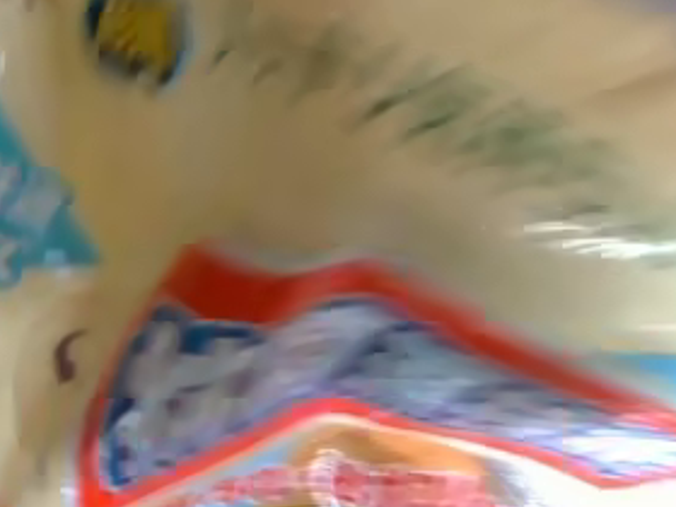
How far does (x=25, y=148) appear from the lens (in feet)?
0.410

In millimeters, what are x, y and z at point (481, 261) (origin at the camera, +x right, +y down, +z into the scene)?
(24, 1, 127)

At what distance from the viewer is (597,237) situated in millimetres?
125

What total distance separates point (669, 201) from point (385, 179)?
0.150 ft

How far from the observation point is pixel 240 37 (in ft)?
0.386

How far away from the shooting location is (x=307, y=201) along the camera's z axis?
0.412 ft

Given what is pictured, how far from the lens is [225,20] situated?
0.383 ft

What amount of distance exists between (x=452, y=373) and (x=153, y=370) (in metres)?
0.052

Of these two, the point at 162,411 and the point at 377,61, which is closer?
the point at 377,61

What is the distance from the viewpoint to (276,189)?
125 mm

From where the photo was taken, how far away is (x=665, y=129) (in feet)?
0.385

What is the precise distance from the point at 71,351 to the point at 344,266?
4.9cm

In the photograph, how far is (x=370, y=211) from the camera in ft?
0.412

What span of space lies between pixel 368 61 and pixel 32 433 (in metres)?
0.088

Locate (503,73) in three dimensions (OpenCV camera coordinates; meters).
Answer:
(0.025, -0.027, 0.116)

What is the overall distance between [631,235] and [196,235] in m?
0.070

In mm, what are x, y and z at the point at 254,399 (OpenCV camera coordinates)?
(-14, 26, 139)

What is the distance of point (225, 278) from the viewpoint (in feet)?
0.432

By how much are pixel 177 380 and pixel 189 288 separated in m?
0.018

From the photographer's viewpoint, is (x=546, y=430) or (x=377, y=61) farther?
(x=546, y=430)
